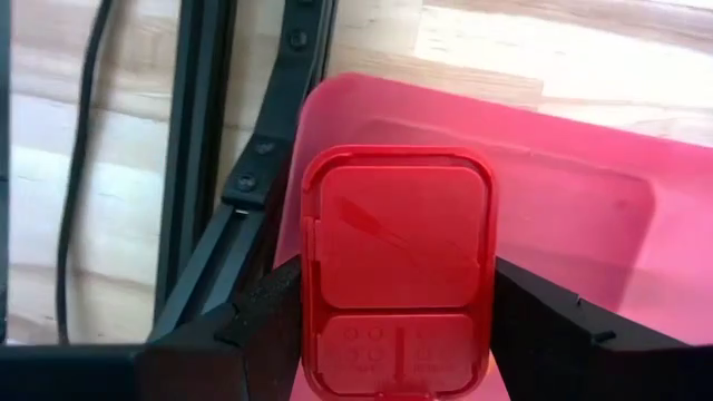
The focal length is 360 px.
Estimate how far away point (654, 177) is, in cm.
18.4
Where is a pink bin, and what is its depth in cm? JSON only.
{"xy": [579, 212], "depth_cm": 19.2}
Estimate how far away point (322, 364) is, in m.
0.084
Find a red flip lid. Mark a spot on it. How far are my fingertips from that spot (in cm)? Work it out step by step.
Where the fingertips would meet: pixel (393, 267), depth ~ 11.0 cm
Red flip lid: pixel (396, 256), depth ~ 7.9 cm
Forward = object depth - fingertip depth = 7.9 - 11.0 = -3.1 cm
Right of the fingertips ~ -0.2 cm
Down from the fingertips ~ -0.8 cm
Straight-line distance = sqrt(forward**2 + right**2 + down**2) = sqrt((-3.1)**2 + (-0.2)**2 + (-0.8)**2) = 3.2 cm
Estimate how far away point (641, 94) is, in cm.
17.9
